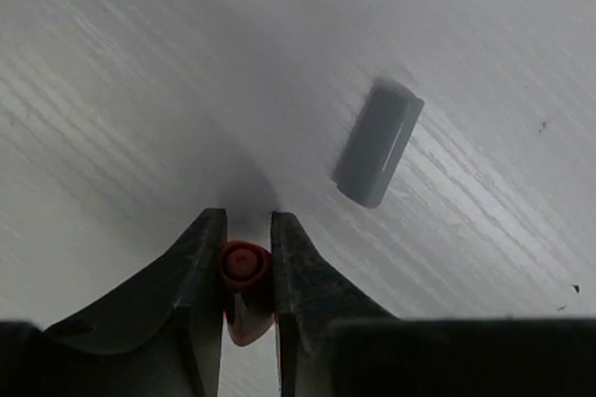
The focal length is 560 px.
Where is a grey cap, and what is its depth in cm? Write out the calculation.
Pixel: (383, 130)
Edges: (352, 198), (402, 87)
Span in the image = √((402 - 352)² + (198 - 87)²) = 122 px
Real span ≈ 3.2 cm
Depth = focal length × real span / span in the image = 560 × 3.2 / 122 = 14.7 cm
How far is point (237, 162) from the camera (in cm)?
14.7
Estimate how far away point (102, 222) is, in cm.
15.0
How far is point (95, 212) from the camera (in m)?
0.149
